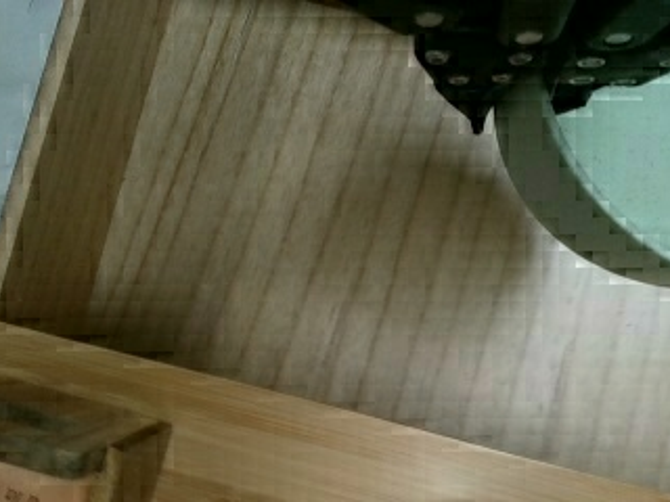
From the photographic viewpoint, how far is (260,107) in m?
0.355

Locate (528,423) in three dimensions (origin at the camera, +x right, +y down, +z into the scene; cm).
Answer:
(10.0, 9.0, 33.1)

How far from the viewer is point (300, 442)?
240 mm

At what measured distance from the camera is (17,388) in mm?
236

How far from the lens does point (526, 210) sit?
343 millimetres

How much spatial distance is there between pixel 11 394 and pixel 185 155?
165 millimetres

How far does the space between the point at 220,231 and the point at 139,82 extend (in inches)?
3.46

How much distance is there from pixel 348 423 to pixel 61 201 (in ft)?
0.536

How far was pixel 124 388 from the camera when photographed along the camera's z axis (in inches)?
9.64

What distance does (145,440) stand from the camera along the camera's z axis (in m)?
0.214

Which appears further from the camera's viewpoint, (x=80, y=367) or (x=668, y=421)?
(x=668, y=421)

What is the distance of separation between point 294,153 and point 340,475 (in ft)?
0.587

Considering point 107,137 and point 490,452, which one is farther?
point 107,137

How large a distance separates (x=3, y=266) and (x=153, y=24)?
155 millimetres

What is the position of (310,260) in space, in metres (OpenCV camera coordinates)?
(-0.013, 0.005, 0.348)

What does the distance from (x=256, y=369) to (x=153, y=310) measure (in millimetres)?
62

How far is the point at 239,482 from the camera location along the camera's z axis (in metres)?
0.240

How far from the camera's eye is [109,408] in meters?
0.238

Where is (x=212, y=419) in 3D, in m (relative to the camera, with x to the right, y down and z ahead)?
(-0.045, 0.062, 0.242)

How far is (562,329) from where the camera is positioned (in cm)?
33.5
